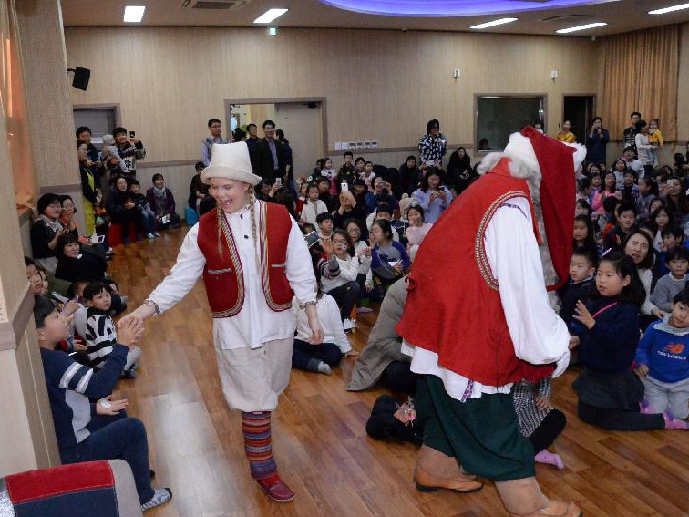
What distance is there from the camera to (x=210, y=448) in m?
3.21

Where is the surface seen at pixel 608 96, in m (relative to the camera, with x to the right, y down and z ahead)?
(5.42, -3.33, 13.20)

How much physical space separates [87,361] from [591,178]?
701 cm

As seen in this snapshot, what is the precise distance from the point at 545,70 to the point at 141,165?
26.3 ft

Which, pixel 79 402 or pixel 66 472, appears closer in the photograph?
pixel 66 472

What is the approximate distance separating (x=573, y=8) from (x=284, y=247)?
888cm

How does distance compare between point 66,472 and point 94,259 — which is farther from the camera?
point 94,259

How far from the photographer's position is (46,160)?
21.5ft

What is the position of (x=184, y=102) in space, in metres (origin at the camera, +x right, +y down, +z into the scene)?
(-2.56, -2.50, 10.42)

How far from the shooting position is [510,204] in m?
2.12

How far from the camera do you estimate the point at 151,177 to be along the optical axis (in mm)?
10394

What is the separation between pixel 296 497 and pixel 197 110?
345 inches

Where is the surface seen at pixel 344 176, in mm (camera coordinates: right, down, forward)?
(8, -1271, 10033)

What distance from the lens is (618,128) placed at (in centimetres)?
1310

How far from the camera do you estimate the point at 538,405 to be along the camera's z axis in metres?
2.88

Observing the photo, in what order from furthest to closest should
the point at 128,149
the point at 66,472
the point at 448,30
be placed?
the point at 448,30 → the point at 128,149 → the point at 66,472

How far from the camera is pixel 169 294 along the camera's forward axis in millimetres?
2568

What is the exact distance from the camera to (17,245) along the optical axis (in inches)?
88.1

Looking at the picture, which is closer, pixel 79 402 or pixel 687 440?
pixel 79 402

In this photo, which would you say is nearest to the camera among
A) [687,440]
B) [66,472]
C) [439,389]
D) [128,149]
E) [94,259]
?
[66,472]

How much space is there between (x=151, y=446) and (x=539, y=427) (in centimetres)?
188

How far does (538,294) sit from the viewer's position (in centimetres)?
204

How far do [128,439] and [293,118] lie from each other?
9.32 metres
